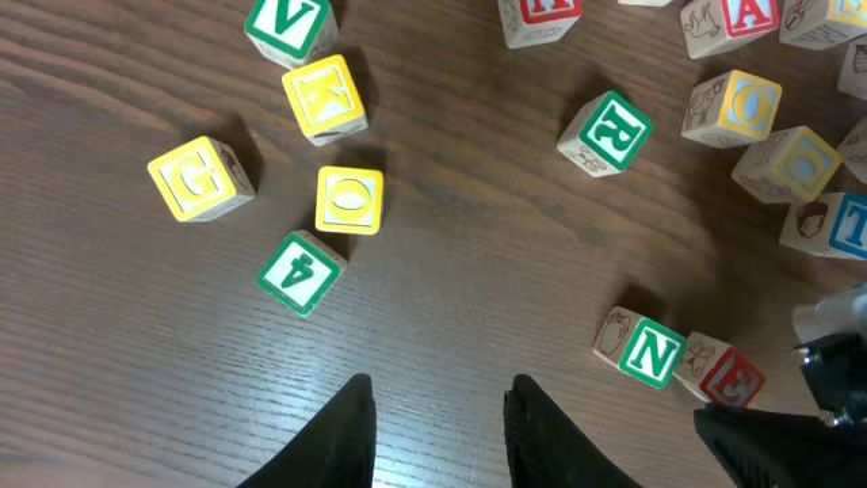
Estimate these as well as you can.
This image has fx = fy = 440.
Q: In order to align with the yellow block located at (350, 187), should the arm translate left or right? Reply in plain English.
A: To line up with the yellow block located at (350, 187), the gripper must shift left.
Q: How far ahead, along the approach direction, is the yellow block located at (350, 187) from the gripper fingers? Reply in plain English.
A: The along-axis distance from the fingertips to the yellow block located at (350, 187) works out to 12.4 centimeters.
